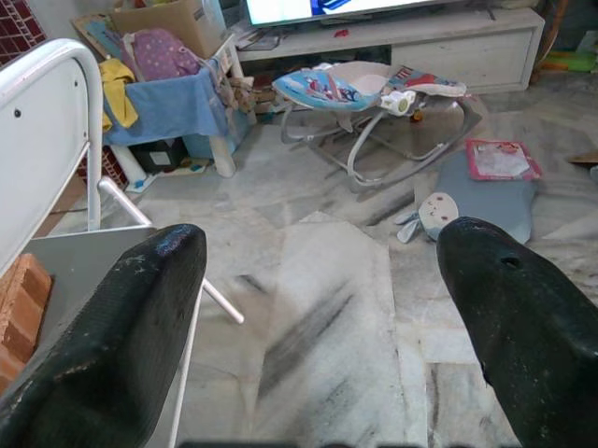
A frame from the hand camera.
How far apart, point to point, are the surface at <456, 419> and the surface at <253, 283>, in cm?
58.9 cm
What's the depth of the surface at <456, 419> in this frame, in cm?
74.5 cm
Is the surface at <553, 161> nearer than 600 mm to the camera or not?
No
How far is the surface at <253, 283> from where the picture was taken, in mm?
1074 mm
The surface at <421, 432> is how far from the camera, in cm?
73.7 cm
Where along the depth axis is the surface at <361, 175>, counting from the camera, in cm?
130.3 cm
